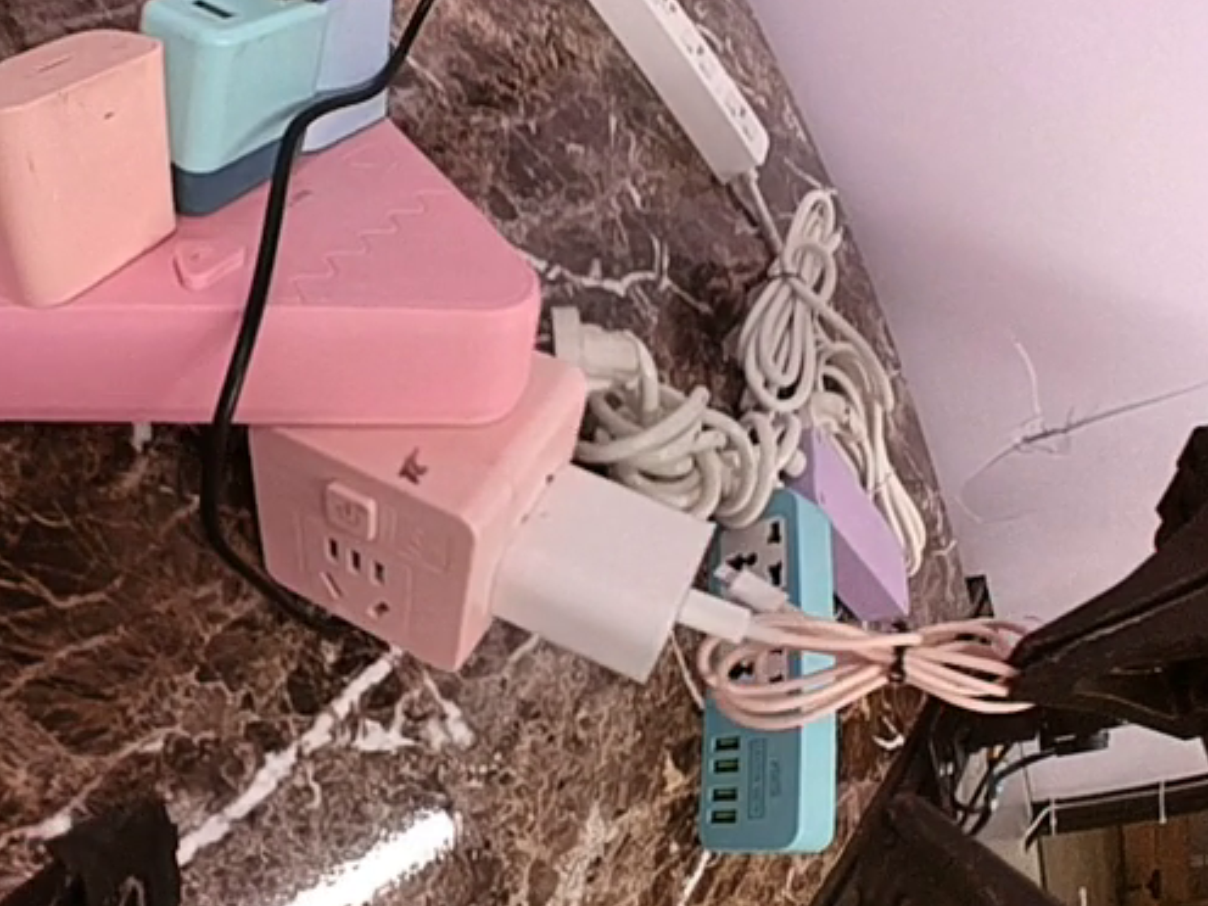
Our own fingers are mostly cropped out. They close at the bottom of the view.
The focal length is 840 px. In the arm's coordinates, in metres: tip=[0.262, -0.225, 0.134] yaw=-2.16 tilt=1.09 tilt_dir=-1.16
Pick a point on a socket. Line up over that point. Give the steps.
Socket: at (388, 524)
Going straight down, the gripper lands at: (149, 804)
Error right in the picture ≈ 0.022 m
Error up in the picture ≈ 0.061 m
Picture right, in the arm's axes = (cos(yaw), sin(yaw)) = (cos(-2.16), sin(-2.16)) = (-0.556, -0.831)
Picture up, in the arm's axes = (-sin(yaw), cos(yaw)) = (0.831, -0.556)
Move = error right × picture right + error up × picture up = 0.022 × (-0.556, -0.831) + 0.061 × (0.831, -0.556) = (0.038, -0.052) m
Target = tip + move = (0.262, -0.225) + (0.038, -0.052) = (0.300, -0.277) m
Distance to move = √(0.038² + (-0.052)²) = 0.064 m
Already lined up (within 0.02 m)? 0.064 ≥ 0.02, so no
